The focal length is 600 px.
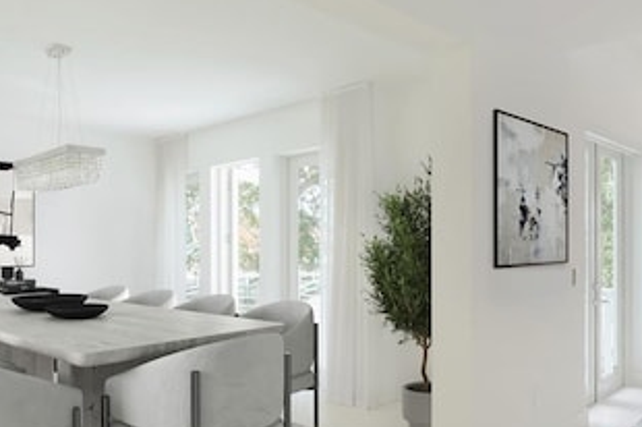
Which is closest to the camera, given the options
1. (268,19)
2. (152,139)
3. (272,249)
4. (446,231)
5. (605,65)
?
(446,231)

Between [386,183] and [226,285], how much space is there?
96.8 inches

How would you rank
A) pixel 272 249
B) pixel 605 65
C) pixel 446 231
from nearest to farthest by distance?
pixel 446 231
pixel 605 65
pixel 272 249

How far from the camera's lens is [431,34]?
2775 millimetres

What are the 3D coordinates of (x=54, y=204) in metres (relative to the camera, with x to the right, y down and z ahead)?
(-2.72, -0.09, 6.32)

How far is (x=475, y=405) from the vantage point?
2.86 m

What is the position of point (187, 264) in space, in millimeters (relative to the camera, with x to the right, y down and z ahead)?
(-1514, 587, 6945)

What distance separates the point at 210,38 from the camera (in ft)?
12.6

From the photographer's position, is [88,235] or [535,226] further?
[88,235]

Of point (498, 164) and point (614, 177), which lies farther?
point (614, 177)

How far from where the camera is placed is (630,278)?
5035 mm

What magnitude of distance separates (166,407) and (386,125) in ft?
10.0

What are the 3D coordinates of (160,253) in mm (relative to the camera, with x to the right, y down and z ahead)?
(-1846, 475, 7057)

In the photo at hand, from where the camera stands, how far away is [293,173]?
5736 mm

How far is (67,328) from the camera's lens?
122 inches

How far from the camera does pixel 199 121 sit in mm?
6231

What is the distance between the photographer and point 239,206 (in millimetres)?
6388

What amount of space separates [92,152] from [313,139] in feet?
6.46

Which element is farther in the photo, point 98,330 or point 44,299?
point 44,299

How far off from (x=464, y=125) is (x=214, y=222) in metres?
4.05

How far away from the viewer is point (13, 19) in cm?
352

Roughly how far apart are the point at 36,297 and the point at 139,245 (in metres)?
3.13

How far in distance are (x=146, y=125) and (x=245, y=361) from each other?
4649 millimetres
